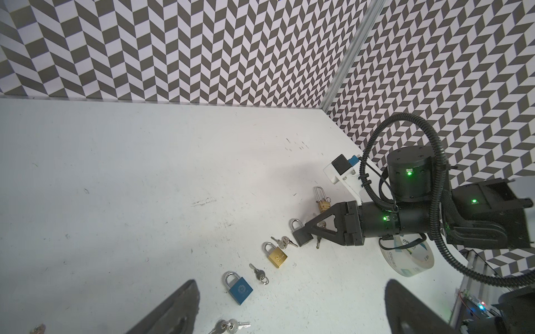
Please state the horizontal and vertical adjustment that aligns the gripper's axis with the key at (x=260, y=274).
left 1.6 inches / down 6.4 inches
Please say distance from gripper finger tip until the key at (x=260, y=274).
roughly 8.6 inches
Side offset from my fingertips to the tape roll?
right 9.7 inches
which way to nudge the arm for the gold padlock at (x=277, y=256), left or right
left
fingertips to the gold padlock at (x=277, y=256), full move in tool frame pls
left 0.6 inches / down 6.1 inches / forward 6.6 inches
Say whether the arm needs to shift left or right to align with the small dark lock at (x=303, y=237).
right
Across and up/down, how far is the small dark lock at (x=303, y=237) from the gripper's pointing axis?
right 1.3 inches / down 6.3 inches
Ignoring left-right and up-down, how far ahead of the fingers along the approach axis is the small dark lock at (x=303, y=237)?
roughly 8.5 inches
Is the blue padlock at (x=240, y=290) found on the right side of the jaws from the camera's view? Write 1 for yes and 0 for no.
0
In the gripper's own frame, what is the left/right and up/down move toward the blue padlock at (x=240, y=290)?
left 2.6 inches / down 6.1 inches
